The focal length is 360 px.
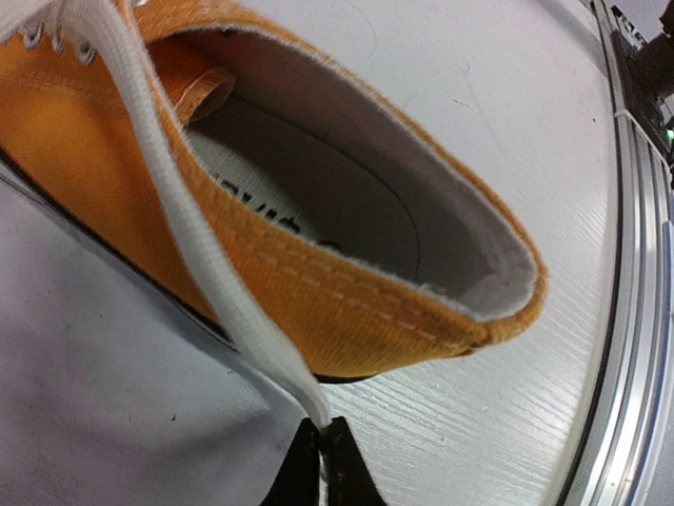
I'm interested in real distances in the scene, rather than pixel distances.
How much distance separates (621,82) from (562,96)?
0.15 meters

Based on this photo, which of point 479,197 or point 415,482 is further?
point 415,482

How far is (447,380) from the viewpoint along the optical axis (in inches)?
4.85

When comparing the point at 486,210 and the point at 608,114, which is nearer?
the point at 486,210

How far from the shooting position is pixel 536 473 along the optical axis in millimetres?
124

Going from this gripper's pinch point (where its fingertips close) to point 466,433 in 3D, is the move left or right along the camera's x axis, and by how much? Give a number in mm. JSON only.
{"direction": "right", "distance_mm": 53}

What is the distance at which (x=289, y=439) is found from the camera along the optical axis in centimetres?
10.2

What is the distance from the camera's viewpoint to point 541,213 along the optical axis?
0.16 meters

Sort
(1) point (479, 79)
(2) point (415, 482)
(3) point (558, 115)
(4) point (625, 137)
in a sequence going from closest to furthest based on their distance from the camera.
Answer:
(2) point (415, 482), (1) point (479, 79), (3) point (558, 115), (4) point (625, 137)

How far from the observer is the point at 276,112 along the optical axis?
0.10 m

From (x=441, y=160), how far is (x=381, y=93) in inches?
4.00

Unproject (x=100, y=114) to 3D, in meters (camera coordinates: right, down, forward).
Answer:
(-0.052, -0.030, 0.067)

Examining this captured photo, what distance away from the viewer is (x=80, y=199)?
0.235 ft

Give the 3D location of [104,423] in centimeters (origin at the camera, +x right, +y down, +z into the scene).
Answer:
(-6.8, 5.4, 8.6)

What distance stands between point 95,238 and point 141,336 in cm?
3.5

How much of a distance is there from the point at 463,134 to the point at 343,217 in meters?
0.09

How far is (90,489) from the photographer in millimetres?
77

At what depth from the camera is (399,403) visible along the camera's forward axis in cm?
11.5

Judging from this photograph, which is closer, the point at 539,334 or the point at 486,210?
the point at 486,210

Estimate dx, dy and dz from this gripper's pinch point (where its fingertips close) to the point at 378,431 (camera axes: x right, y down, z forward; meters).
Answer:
(0.017, 0.011, 0.017)

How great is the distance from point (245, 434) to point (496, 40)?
264 mm

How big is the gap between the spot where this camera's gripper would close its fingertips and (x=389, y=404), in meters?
0.03

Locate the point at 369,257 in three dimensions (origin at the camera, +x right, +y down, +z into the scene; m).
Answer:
(0.013, 0.004, 0.109)

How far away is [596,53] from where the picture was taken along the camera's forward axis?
27.9 centimetres

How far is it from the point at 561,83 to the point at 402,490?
0.932 feet

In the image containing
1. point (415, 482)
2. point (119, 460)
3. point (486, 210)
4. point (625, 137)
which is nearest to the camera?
point (486, 210)

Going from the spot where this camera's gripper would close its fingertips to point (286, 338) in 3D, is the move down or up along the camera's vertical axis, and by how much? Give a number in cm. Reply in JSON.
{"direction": "up", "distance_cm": 3.3}
